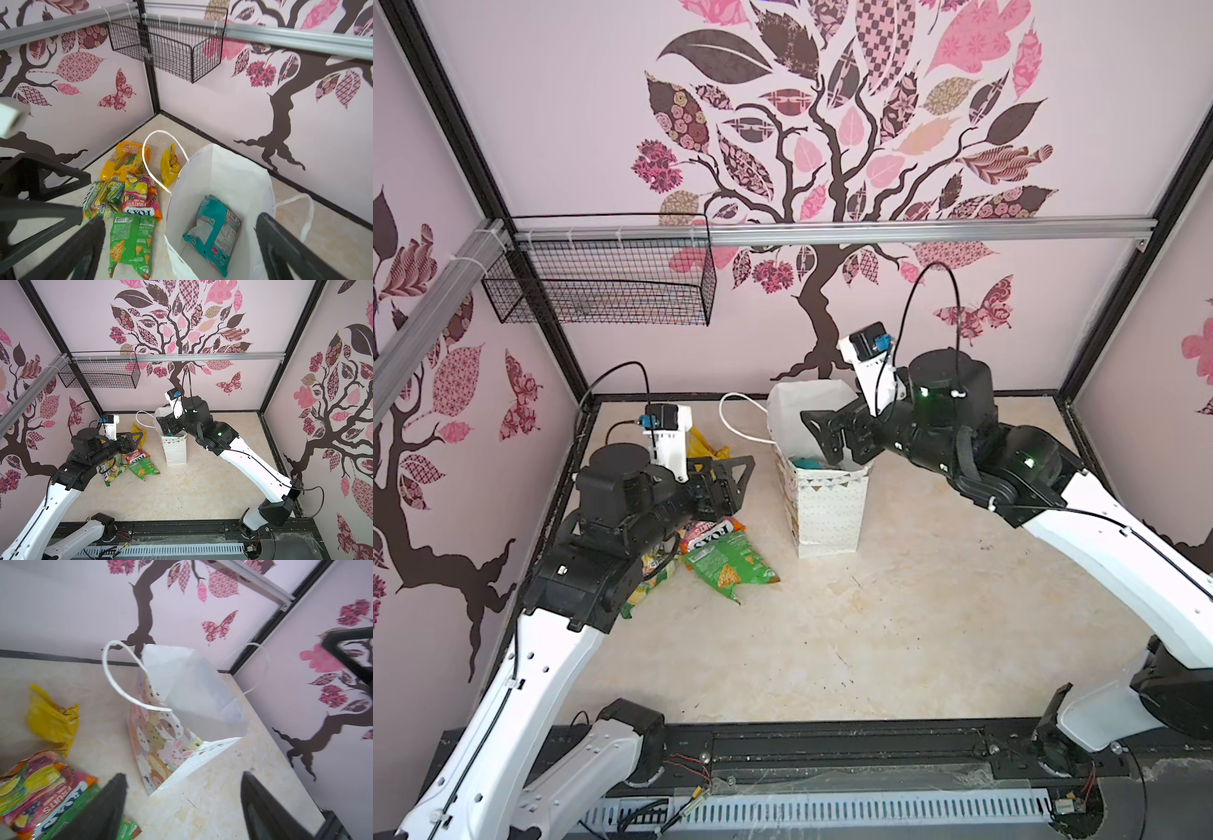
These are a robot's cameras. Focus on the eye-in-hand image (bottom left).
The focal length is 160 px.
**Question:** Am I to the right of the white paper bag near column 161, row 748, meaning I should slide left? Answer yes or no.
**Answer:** Yes

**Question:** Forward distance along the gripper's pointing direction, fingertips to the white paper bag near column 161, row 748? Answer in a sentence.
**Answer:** In the gripper's forward direction, the gap from the tips to the white paper bag near column 161, row 748 measures 14.3 centimetres.

